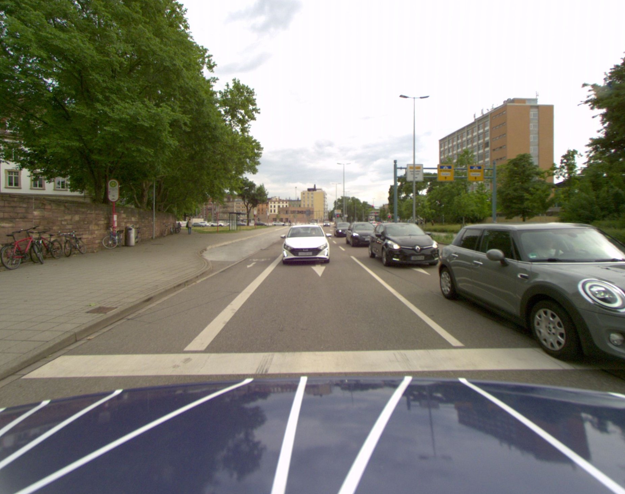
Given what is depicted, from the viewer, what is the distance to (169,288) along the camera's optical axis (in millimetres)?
7518

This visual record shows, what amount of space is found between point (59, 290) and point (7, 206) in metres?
4.97

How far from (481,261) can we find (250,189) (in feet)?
214

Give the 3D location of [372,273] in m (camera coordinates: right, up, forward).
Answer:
(1.80, -0.77, 9.60)

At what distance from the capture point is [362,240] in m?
18.2

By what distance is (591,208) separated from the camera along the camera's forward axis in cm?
3157

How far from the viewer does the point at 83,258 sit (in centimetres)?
1239

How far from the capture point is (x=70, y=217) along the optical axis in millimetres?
12521

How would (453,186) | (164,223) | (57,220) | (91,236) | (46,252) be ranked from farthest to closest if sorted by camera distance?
(453,186) > (164,223) > (91,236) > (57,220) > (46,252)

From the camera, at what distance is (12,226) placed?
9.50 metres

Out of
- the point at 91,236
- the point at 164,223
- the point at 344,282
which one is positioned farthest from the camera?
the point at 164,223

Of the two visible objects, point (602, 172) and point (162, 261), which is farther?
point (602, 172)

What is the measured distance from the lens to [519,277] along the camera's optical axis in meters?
3.94

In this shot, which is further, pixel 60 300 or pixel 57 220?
pixel 57 220

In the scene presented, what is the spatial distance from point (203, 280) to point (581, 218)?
129 ft

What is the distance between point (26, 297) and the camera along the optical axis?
634 centimetres

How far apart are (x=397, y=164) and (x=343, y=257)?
2127 centimetres

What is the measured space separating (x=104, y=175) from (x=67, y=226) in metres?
4.33

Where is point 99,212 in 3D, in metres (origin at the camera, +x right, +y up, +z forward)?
(-10.50, 1.70, 14.81)

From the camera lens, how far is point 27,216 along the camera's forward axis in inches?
398

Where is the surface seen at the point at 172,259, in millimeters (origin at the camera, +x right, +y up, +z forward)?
(-5956, -486, 12994)

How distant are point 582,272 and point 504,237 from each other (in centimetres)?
93
